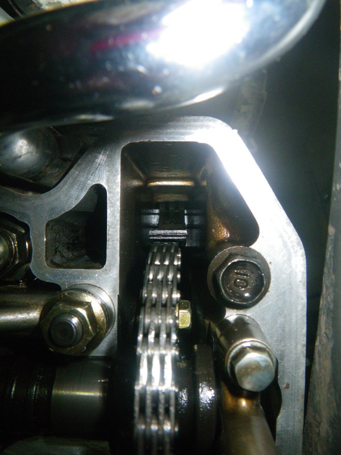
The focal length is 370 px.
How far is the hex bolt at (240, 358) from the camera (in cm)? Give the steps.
Edges: (228, 316), (262, 391)
True size ~ 2.1 cm
Apparent size = sqrt((262 - 228)**2 + (391 - 316)**2) = 82 px
Distance = focal length * true size / apparent size = 370 * 2.1 / 82 = 9.5 cm
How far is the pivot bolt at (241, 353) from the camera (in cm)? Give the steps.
Edges: (227, 316), (263, 390)
True size ~ 2.1 cm
Apparent size = sqrt((263 - 227)**2 + (390 - 316)**2) = 82 px
Distance = focal length * true size / apparent size = 370 * 2.1 / 82 = 9.5 cm
